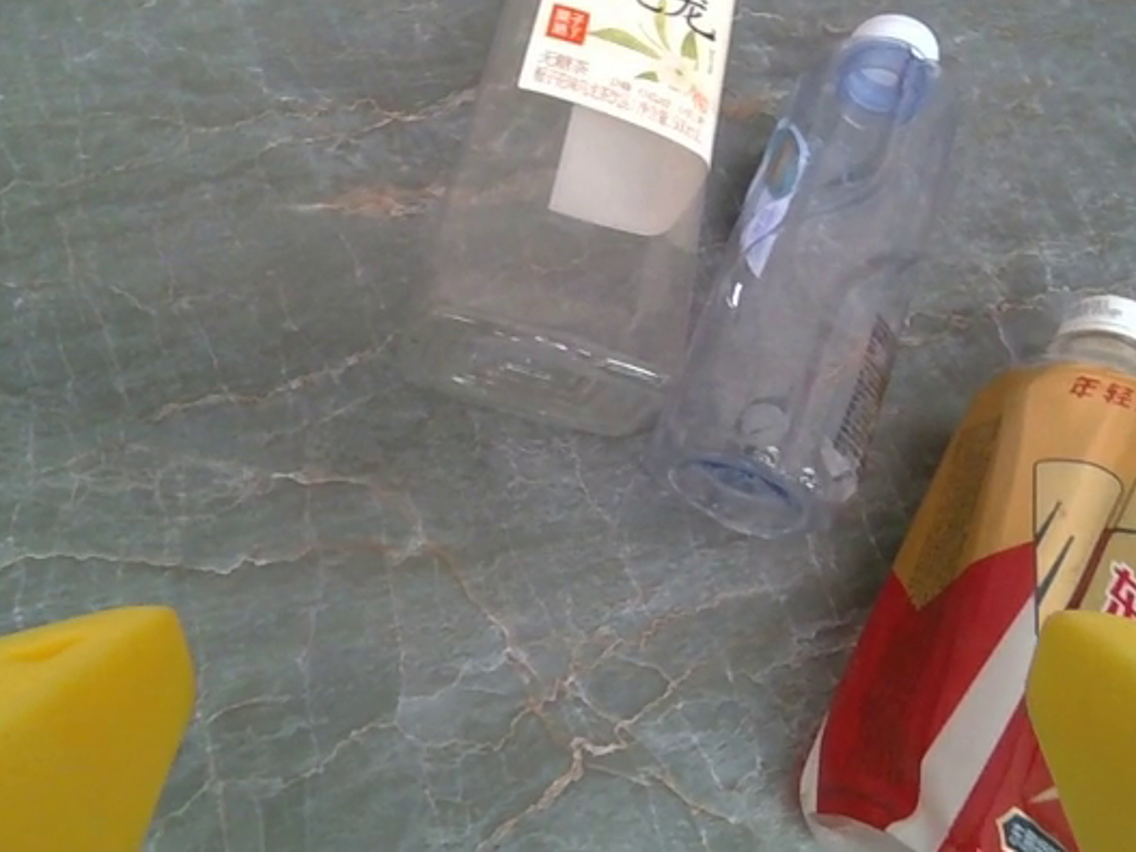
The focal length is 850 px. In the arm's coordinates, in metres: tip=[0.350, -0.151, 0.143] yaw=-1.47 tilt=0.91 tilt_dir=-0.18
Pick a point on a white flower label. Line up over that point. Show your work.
White flower label: at (634, 20)
Going straight down, the gripper lands at: (440, 684)
Gap right in the image ≈ 0.036 m
Gap up in the image ≈ 0.172 m
Image right, in the arm's axes = (cos(yaw), sin(yaw)) = (cos(-1.47), sin(-1.47)) = (0.101, -0.995)
Image up, in the arm's axes = (-sin(yaw), cos(yaw)) = (0.995, 0.101)
Move = gap right × image right + gap up × image up = 0.036 × (0.101, -0.995) + 0.172 × (0.995, 0.101) = (0.175, -0.018) m
Target = tip + move = (0.350, -0.151) + (0.175, -0.018) = (0.525, -0.169) m
Length of the move = √(0.175² + (-0.018)²) = 0.176 m
Lined up already (within 0.02 m)? 0.176 ≥ 0.02, so no
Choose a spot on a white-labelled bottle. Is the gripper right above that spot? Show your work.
White-labelled bottle: at (552, 303)
Going straight down, the gripper lands at: (440, 684)
Gap right in the image ≈ 0.014 m
Gap up in the image ≈ 0.083 m
Image right, in the arm's axes = (cos(yaw), sin(yaw)) = (cos(-1.47), sin(-1.47)) = (0.101, -0.995)
Image up, in the arm's axes = (-sin(yaw), cos(yaw)) = (0.995, 0.101)
Move = gap right × image right + gap up × image up = 0.014 × (0.101, -0.995) + 0.083 × (0.995, 0.101) = (0.084, -0.006) m
Target = tip + move = (0.350, -0.151) + (0.084, -0.006) = (0.434, -0.157) m
Length of the move = √(0.084² + (-0.006)²) = 0.084 m
Lined up (within 0.02 m)? 0.084 ≥ 0.02, so no
